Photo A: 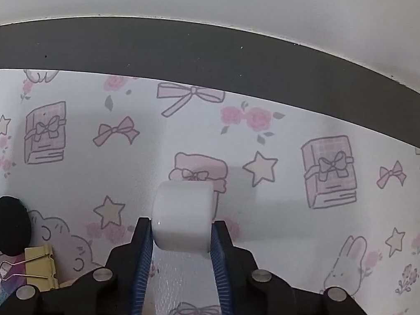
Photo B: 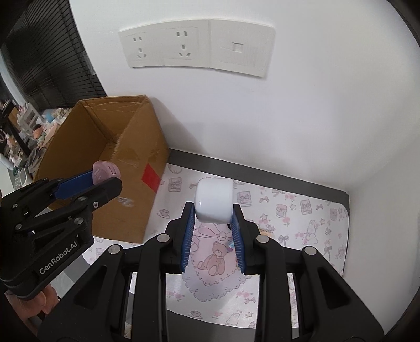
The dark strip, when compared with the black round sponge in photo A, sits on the right.
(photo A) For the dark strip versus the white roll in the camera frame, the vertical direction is up.
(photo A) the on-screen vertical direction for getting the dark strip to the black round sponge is down
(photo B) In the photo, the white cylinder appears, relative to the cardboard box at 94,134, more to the right.
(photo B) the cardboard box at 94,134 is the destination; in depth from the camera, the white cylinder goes farther
